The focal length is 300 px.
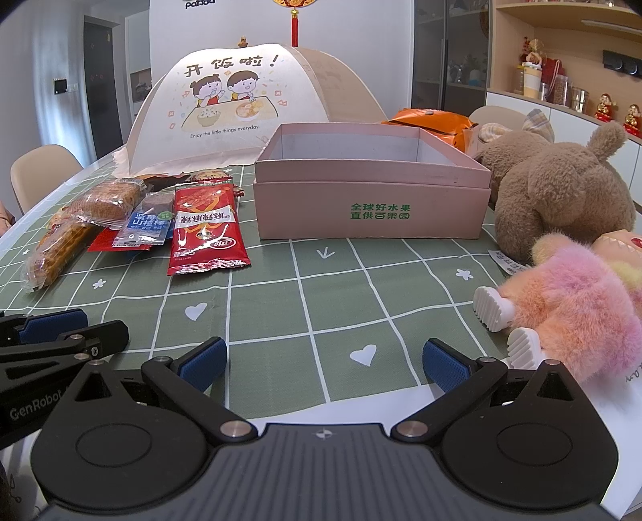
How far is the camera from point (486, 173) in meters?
0.217

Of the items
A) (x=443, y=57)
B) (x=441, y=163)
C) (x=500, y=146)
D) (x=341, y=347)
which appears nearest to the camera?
(x=341, y=347)

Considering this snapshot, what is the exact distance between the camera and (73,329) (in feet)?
0.463

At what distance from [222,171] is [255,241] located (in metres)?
0.227

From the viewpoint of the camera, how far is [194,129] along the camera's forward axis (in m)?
0.429

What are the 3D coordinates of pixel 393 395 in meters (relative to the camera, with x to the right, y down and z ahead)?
(0.033, 0.061, 0.132)

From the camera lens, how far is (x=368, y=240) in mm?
245

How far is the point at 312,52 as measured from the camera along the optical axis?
0.578m

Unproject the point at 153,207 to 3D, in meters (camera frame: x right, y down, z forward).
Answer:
(-0.163, -0.060, 0.248)

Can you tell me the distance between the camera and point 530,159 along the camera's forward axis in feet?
0.735

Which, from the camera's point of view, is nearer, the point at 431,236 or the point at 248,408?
the point at 248,408

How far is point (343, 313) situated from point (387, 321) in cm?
2.7

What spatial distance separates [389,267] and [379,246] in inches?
1.09

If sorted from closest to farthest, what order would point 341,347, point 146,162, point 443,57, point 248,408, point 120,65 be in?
point 248,408 → point 341,347 → point 146,162 → point 443,57 → point 120,65

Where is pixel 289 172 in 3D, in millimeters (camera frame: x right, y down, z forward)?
(-26, -74, 216)

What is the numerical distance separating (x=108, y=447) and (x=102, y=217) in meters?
0.256

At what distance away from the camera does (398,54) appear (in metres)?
1.664

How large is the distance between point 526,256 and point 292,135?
31.2cm

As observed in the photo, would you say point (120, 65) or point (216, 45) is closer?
point (216, 45)

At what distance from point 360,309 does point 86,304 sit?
20.7 cm

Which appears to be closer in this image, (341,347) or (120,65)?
(341,347)

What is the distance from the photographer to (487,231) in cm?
26.5

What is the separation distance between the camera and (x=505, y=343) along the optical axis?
0.153 m
